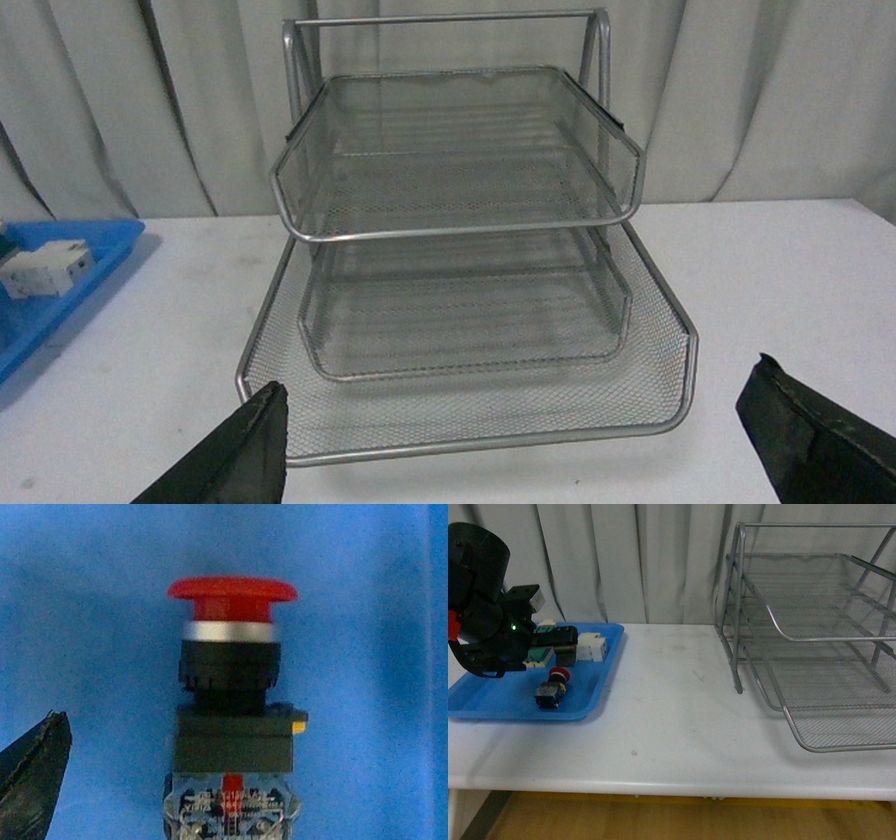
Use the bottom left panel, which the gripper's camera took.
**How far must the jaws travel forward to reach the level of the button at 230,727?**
Around 1.8 centimeters.

